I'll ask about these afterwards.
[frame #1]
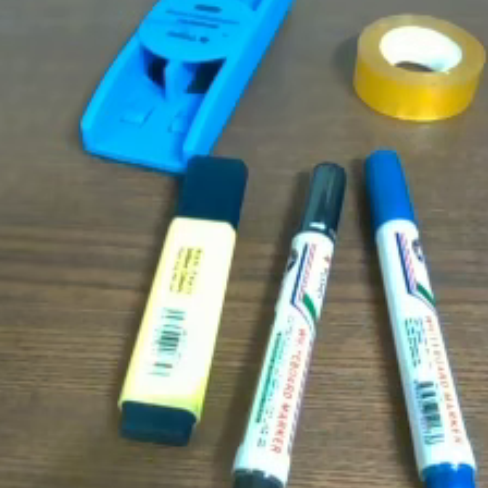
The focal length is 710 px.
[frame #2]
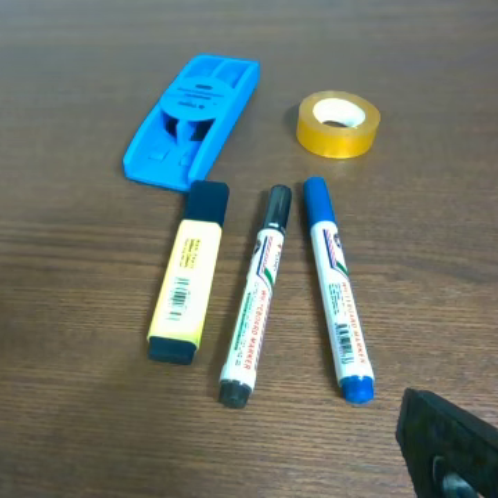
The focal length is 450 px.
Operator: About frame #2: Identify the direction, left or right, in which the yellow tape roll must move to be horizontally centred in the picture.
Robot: left
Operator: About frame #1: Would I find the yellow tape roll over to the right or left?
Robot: right
